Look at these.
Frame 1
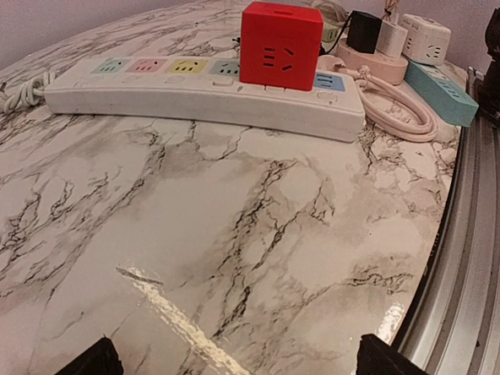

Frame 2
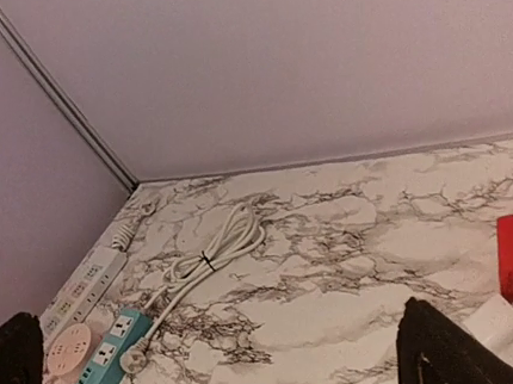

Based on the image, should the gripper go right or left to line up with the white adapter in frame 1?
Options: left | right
right
